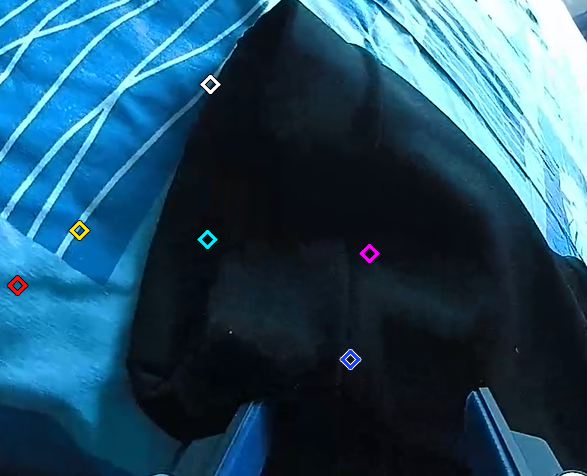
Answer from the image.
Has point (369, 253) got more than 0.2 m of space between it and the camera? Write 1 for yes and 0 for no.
0
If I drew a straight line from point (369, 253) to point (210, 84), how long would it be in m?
Around 0.091 m
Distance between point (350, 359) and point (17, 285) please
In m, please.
Around 0.096 m
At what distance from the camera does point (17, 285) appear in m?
Around 0.102 m
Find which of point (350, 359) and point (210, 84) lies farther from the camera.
Point (210, 84)
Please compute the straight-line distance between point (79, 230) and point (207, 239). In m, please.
Around 0.038 m
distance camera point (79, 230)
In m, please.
Around 0.119 m
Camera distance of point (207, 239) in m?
Around 0.125 m
